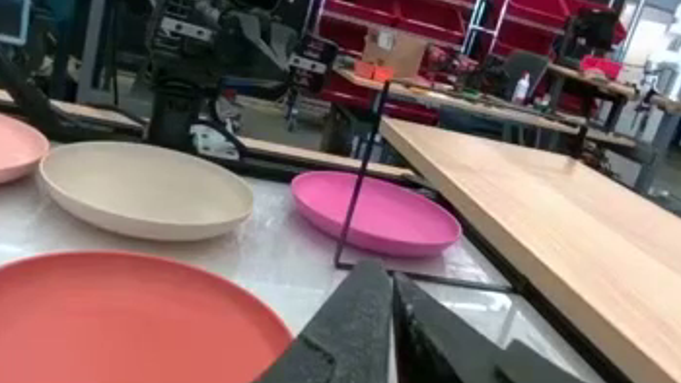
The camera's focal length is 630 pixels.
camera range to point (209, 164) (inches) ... 25.8
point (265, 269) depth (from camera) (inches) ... 20.8
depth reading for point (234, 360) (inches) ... 15.3
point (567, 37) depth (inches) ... 161.7
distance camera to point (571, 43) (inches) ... 162.8
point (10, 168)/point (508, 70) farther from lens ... point (508, 70)
